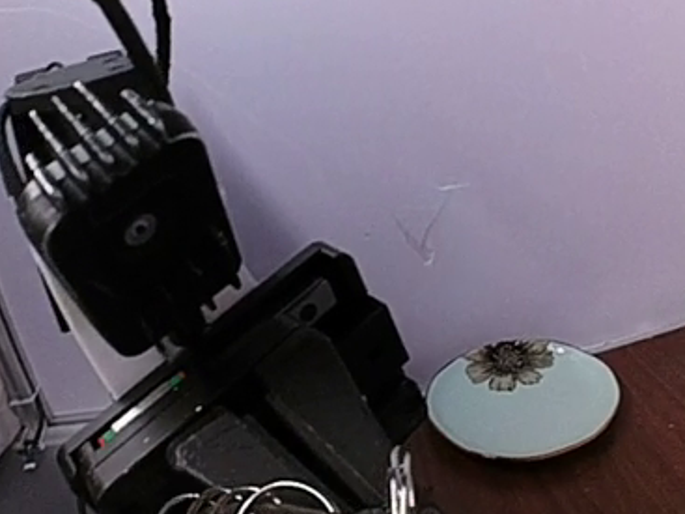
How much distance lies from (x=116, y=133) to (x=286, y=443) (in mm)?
82

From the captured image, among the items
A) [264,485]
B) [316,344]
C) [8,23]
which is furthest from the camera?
[8,23]

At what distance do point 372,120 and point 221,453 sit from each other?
0.539 meters

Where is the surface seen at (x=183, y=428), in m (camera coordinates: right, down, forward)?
(-0.038, 0.042, 0.147)

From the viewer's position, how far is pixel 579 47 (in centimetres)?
62.9

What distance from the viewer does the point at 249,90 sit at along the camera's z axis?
2.026ft

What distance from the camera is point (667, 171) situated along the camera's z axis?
27.29 inches

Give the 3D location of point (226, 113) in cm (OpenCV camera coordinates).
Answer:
(-11.8, -14.4, 62.4)

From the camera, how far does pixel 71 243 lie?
10.8cm

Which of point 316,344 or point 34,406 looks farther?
point 34,406

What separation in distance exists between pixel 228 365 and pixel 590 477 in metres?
0.473

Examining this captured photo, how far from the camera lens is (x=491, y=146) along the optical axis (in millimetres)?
664

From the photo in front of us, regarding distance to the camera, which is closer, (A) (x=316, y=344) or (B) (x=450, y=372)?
(A) (x=316, y=344)

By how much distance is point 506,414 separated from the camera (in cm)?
62.1

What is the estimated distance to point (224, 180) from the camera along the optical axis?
649mm

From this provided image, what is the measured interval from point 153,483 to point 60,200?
7.7 centimetres

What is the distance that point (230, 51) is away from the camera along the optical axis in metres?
0.599

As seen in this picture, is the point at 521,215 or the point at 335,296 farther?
the point at 521,215

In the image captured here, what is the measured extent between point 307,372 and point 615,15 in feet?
2.063

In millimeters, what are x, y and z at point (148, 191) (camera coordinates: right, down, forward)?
(-36, -12, 115)

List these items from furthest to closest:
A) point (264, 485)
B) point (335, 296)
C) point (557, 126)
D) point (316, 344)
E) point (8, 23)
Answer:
point (557, 126), point (8, 23), point (335, 296), point (316, 344), point (264, 485)

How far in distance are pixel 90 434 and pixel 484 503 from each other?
0.453 m

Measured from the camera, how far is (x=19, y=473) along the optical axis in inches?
25.07
